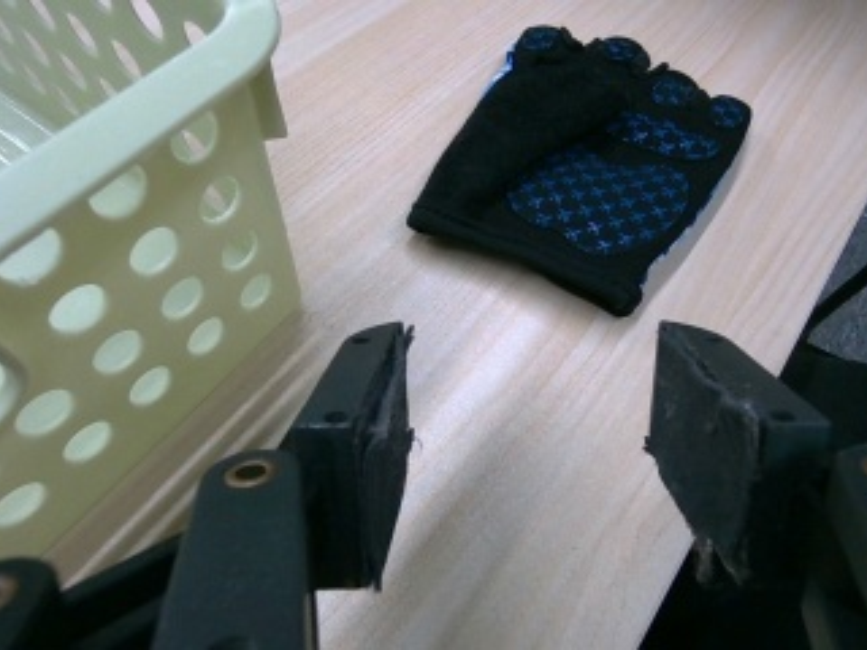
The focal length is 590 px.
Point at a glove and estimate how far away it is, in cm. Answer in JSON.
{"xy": [586, 158], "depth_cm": 18.7}
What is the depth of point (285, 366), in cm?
15.0
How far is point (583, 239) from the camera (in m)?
0.167
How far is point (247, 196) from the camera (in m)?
0.115
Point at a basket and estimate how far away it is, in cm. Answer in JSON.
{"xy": [104, 280], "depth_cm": 9.5}
